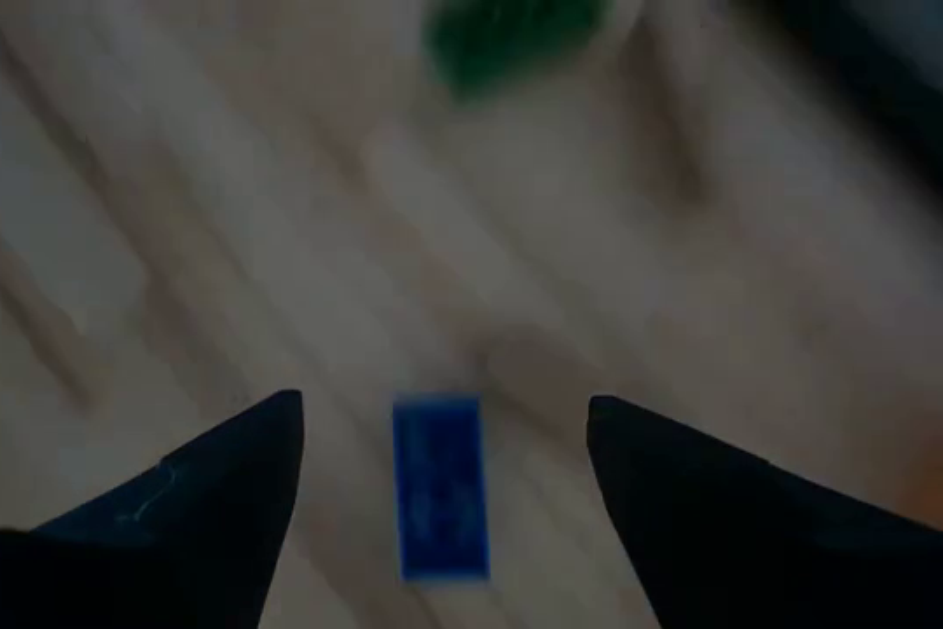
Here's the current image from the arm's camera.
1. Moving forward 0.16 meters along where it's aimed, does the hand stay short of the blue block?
No.
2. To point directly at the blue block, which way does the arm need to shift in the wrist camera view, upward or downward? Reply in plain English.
Move the hand down.
